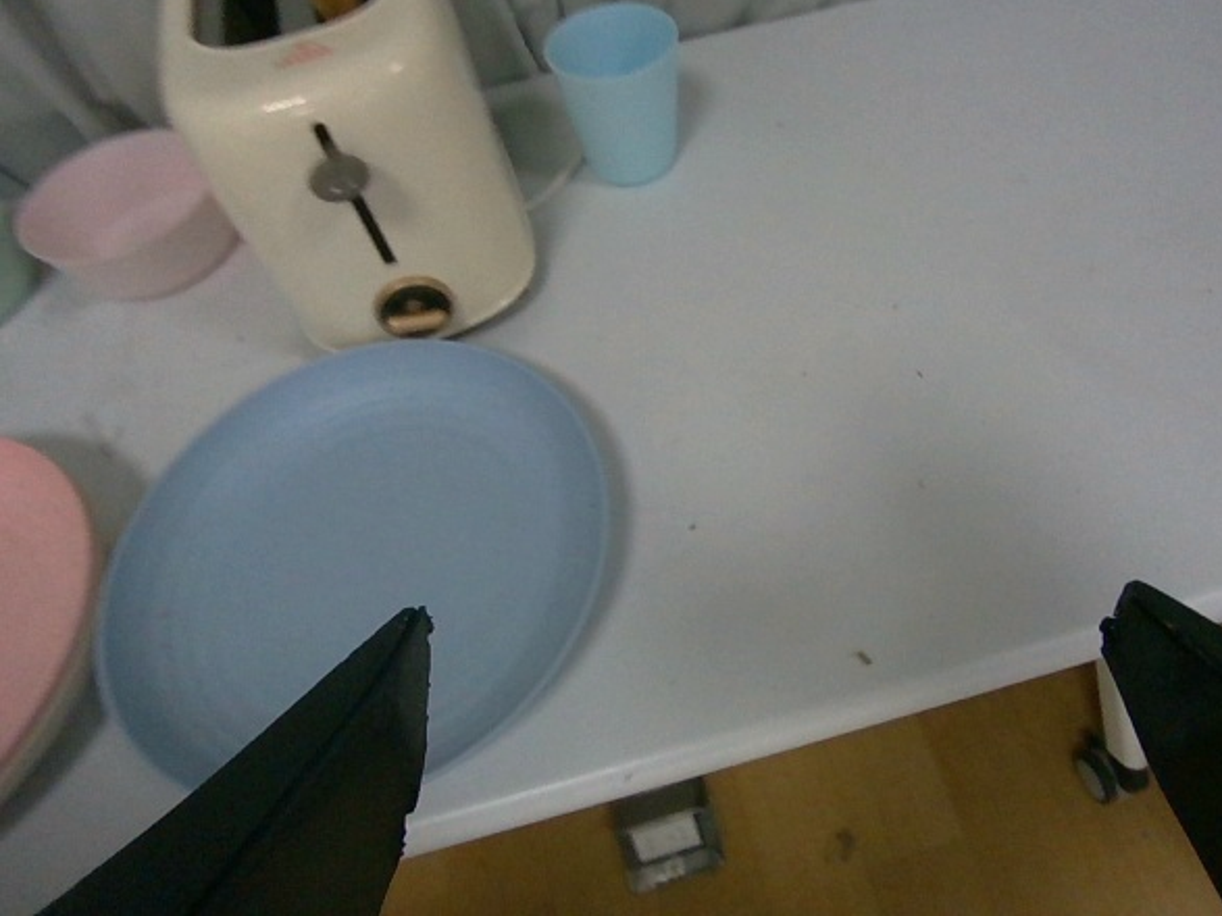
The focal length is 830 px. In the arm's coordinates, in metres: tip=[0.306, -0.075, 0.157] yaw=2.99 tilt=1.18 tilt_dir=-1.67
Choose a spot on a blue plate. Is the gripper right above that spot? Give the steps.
Blue plate: at (396, 477)
Where the gripper would land: (764, 907)
Error right in the image: about -0.170 m
Error up in the image: about 0.183 m
Image right, in the arm's axes = (cos(yaw), sin(yaw)) = (cos(2.99), sin(2.99)) = (-0.989, 0.151)
Image up, in the arm's axes = (-sin(yaw), cos(yaw)) = (-0.151, -0.989)
Move = error right * image right + error up * image up = -0.170 * (-0.989, 0.151) + 0.183 * (-0.151, -0.989) = (0.140, -0.207) m
Target = tip + move = (0.306, -0.075) + (0.140, -0.207) = (0.446, -0.282) m
Length of the move = sqrt(0.140^2 + (-0.207)^2) = 0.250 m
Lined up (within 0.02 m)? 0.250 >= 0.02, so no
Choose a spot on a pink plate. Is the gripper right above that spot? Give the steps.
Pink plate: at (48, 550)
Where the gripper would land: (764, 907)
Error right in the image: about -0.333 m
Error up in the image: about 0.146 m
Image right, in the arm's axes = (cos(yaw), sin(yaw)) = (cos(2.99), sin(2.99)) = (-0.989, 0.151)
Image up, in the arm's axes = (-sin(yaw), cos(yaw)) = (-0.151, -0.989)
Move = error right * image right + error up * image up = -0.333 * (-0.989, 0.151) + 0.146 * (-0.151, -0.989) = (0.307, -0.195) m
Target = tip + move = (0.306, -0.075) + (0.307, -0.195) = (0.613, -0.270) m
Length of the move = sqrt(0.307^2 + (-0.195)^2) = 0.364 m
Lined up (within 0.02 m)? 0.364 >= 0.02, so no
